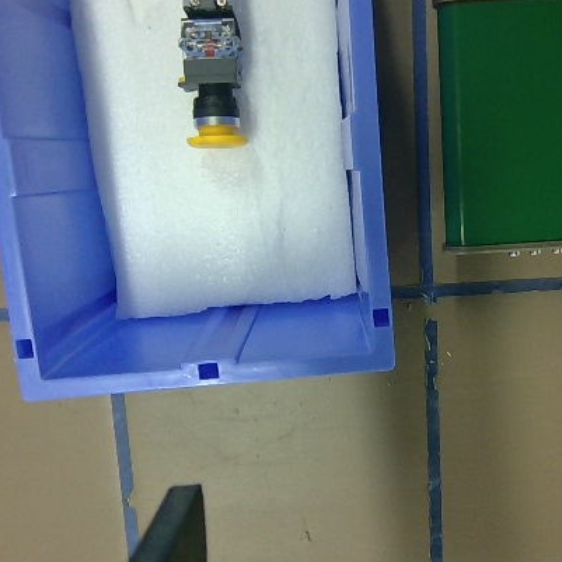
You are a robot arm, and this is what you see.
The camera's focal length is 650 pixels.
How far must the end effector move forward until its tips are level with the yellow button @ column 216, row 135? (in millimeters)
261 mm
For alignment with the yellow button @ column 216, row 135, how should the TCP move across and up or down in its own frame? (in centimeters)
9.5 cm left and 11.2 cm up
